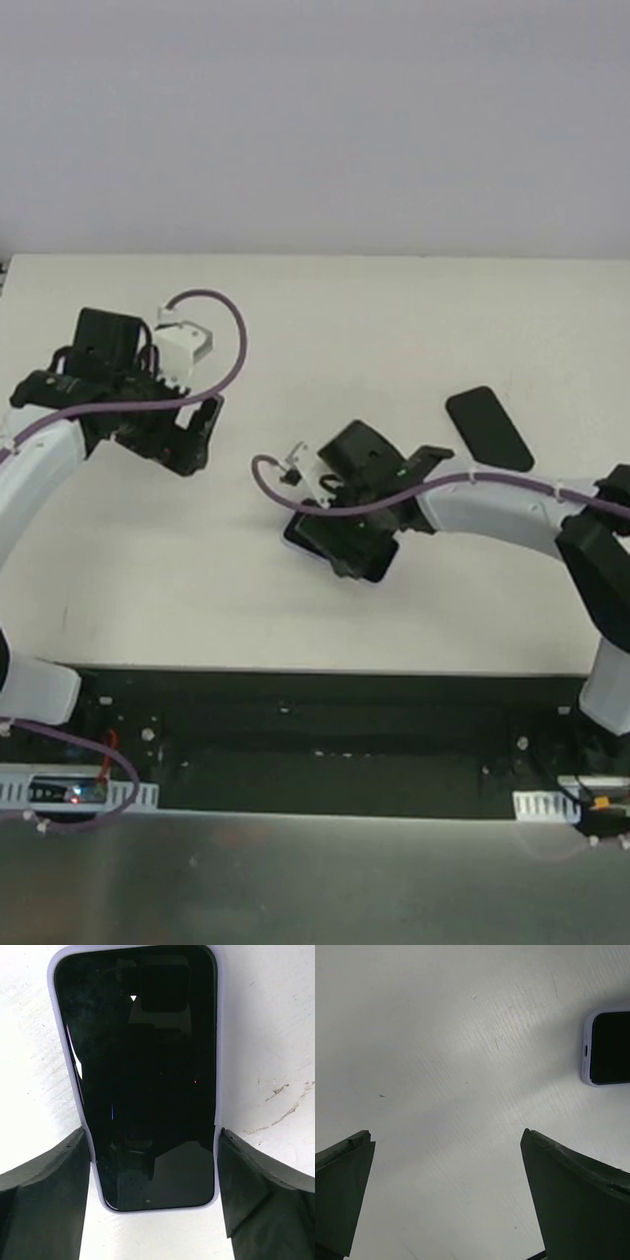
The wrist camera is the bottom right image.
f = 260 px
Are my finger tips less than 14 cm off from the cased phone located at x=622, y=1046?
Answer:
No
